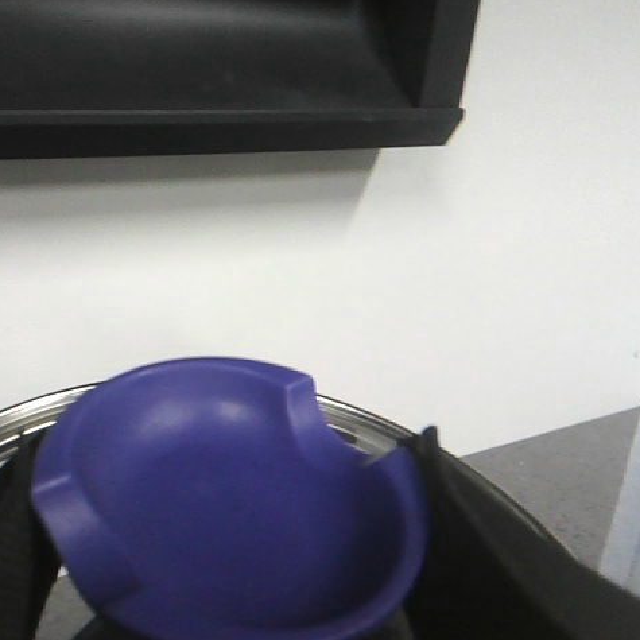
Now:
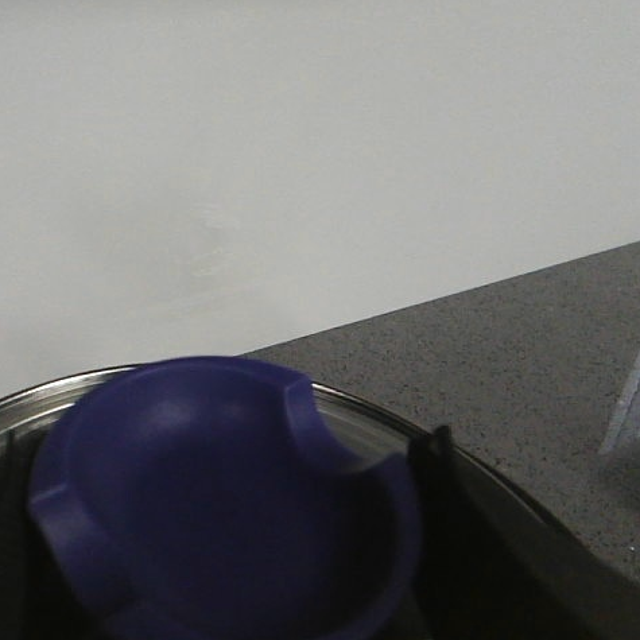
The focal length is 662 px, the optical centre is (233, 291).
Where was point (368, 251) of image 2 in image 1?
hidden
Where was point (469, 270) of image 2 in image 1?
[452, 444]
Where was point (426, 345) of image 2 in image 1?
hidden
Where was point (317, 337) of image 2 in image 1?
hidden
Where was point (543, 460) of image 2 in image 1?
hidden
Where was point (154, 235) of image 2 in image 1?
hidden
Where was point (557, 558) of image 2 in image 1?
on the gripper
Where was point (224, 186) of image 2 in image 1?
hidden
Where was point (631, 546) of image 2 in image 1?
out of view
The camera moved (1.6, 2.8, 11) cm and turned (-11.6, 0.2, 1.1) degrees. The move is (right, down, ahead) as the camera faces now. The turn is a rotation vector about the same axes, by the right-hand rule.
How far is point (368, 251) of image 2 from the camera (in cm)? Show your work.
Same point in image 1: hidden, so can't triangulate
Depth ≈ 46.9 cm
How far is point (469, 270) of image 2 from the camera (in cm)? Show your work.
Same point in image 1: (452, 444)
Lens distortion: small
Corrected for the turn = (452, 444) rotated by (11.6, -0.2, -1.1) degrees = (446, 303)
Shift in y = 303 - 270 = 33 px
Pixels from centre = 303 - 291 = 12 px
Depth = (focal length * move down - pixels from centre * move ahead) / shift = (662 * 2.8 - 12 * 11) / 33 = (1853.6 - 132) / 33 = 1721.6 / 33 = 52.2 cm
